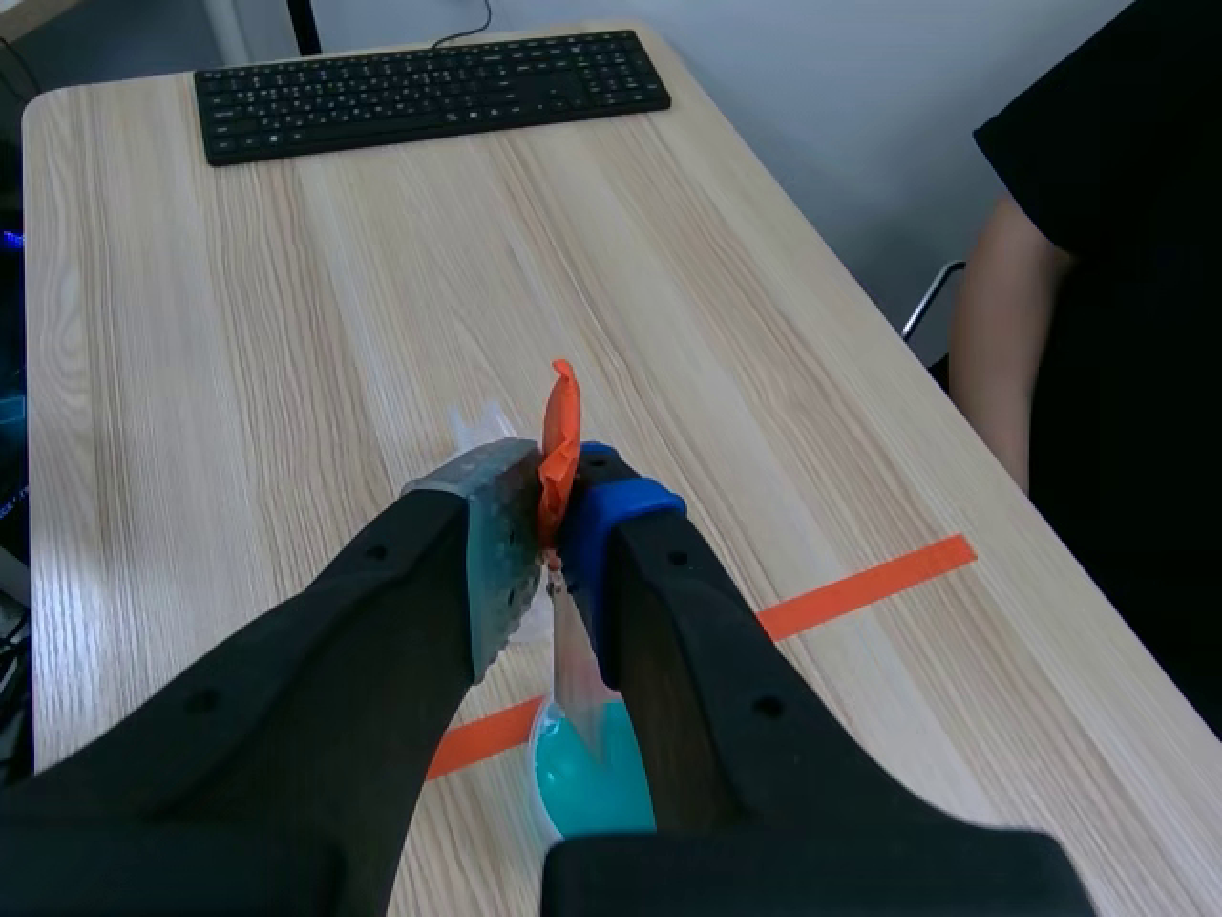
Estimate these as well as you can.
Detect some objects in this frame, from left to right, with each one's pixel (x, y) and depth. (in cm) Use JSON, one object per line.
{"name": "black keyboard", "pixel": [254, 113], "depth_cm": 63.4}
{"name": "orange tape strip", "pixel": [468, 744], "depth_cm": 39.4}
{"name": "clear plastic bag", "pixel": [493, 425], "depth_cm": 50.5}

